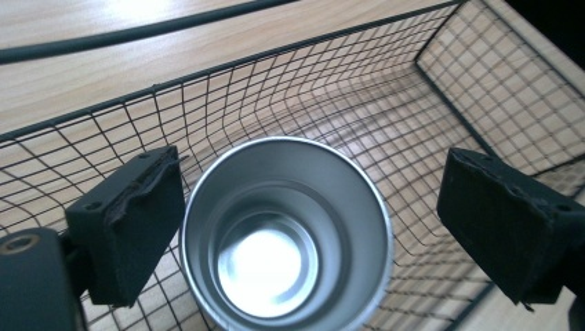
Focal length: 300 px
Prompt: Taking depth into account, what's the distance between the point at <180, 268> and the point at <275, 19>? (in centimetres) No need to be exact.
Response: 23cm.

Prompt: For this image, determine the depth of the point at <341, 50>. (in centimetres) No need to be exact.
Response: 28cm.

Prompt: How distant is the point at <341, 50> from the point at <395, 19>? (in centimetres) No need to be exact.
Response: 9cm.

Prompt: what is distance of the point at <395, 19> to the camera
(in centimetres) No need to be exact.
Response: 20cm.

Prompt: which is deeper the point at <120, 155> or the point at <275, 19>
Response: The point at <275, 19>.

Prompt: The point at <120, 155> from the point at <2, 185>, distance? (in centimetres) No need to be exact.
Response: 6cm.

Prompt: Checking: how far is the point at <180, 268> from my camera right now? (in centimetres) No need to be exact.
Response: 17cm.

